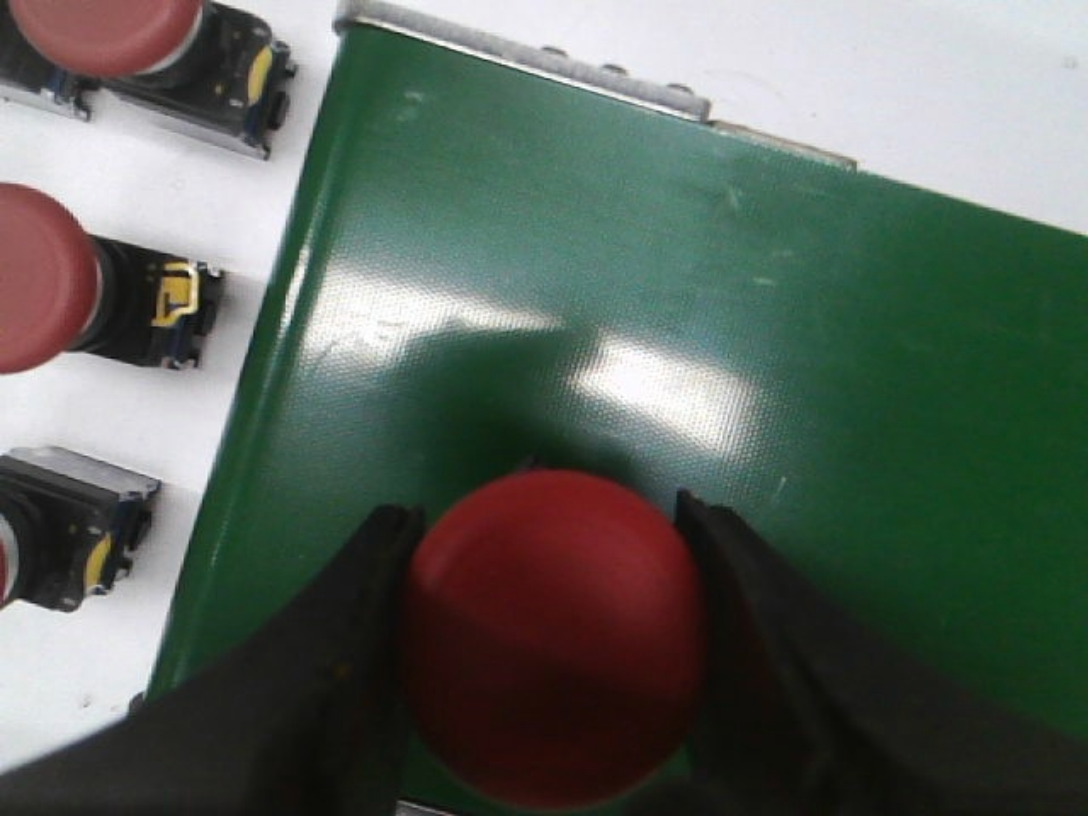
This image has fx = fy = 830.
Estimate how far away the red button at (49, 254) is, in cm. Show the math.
Physical size ≈ 3.2 cm
Edge pixels: (49, 198), (49, 359)
Size in the image = 359 − 198 = 161 px
Distance from the camera = focal length × physical size ÷ size in the image = 830 × 3.2 ÷ 161 = 16.5 cm
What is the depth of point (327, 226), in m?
0.171
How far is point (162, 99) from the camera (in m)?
0.201
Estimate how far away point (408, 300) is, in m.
0.171
